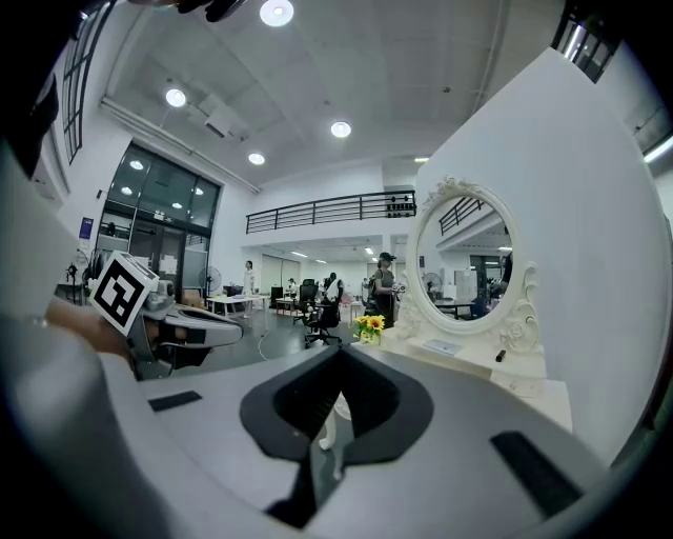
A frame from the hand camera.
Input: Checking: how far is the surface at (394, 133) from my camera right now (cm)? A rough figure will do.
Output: That's 373 centimeters.
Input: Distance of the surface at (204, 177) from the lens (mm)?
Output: It's 3842 millimeters away.
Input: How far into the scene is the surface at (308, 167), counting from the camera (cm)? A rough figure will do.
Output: 494 centimeters from the camera.
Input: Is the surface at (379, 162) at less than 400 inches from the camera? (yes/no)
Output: Yes
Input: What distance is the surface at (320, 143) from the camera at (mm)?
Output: Around 4160 millimeters.
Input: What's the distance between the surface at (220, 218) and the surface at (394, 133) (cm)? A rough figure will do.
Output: About 610 centimeters apart.
